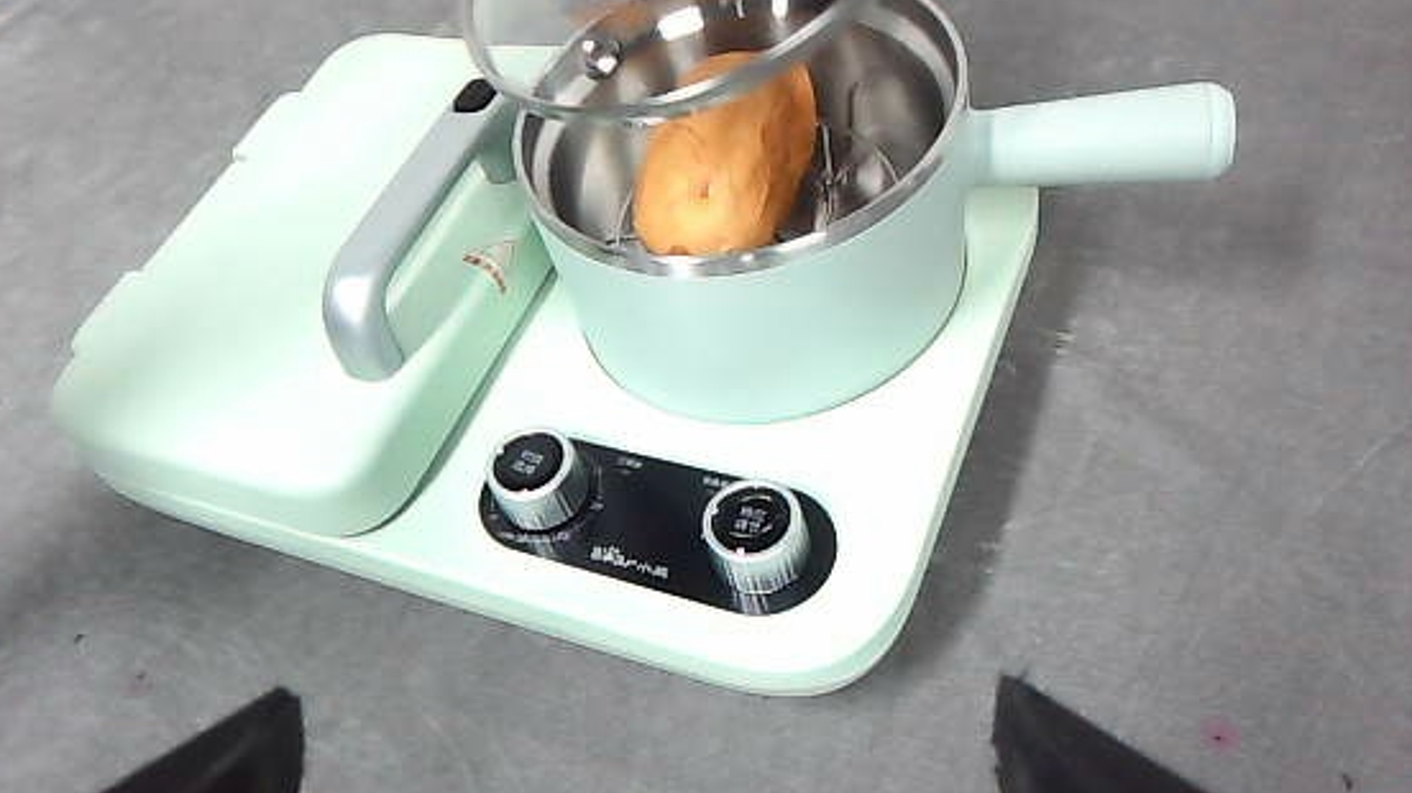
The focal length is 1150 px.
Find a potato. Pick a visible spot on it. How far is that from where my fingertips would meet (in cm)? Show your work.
Where the fingertips would meet: at (656, 723), depth ≈ 12.3 cm
Potato: at (720, 175), depth ≈ 38.8 cm
Forward = object depth − fingertip depth = 38.8 − 12.3 = 26.5 cm
Right of the fingertips ≈ 2.3 cm
Down from the fingertips ≈ -12.1 cm
Total distance = √(forward² + right² + down²) = √(26.5² + 2.3² + (-12.1)²) = 29.2 cm
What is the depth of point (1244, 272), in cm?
47.7
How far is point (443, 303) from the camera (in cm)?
44.0
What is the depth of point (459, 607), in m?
0.464
